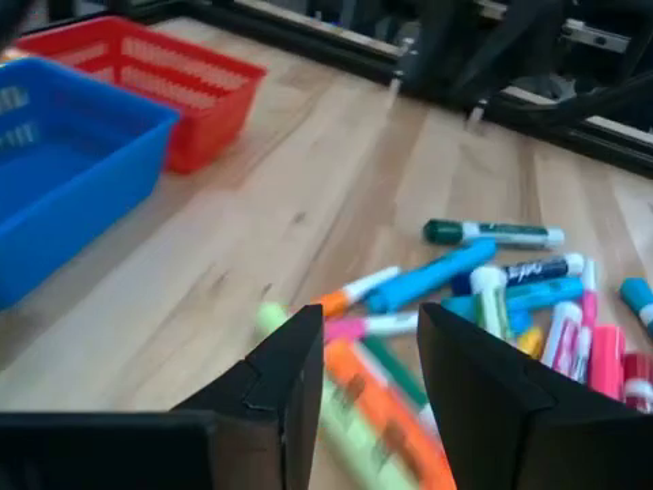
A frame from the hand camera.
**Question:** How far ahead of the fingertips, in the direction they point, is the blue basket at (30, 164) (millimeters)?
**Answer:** 195 mm

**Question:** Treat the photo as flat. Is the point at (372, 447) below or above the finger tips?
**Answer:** Below

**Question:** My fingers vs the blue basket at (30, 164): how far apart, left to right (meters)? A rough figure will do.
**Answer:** Left by 0.21 m

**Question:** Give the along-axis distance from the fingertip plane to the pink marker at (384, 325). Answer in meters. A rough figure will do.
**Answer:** 0.12 m

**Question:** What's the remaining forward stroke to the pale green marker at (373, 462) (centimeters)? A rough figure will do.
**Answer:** 4 cm

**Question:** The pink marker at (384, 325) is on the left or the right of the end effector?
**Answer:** Right

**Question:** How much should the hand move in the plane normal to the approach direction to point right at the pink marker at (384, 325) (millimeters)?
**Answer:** Right by 17 mm, down by 69 mm

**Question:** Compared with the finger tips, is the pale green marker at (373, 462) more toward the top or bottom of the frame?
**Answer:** Bottom

